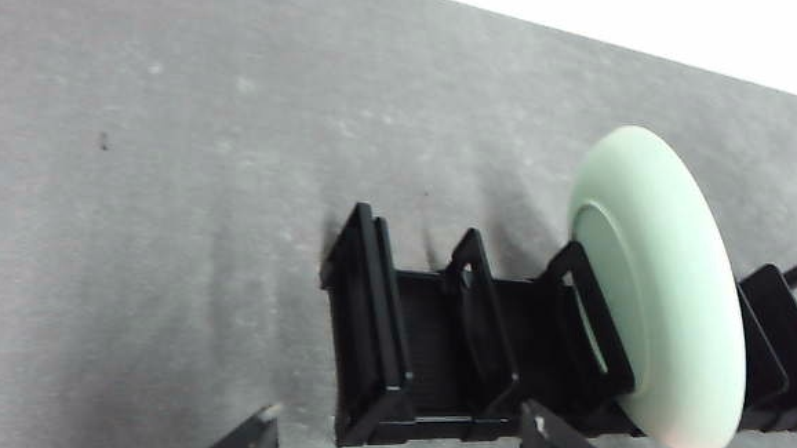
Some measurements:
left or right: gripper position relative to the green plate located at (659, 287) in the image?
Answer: Left.
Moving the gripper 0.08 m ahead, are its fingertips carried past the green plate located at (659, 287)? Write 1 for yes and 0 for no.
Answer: 0
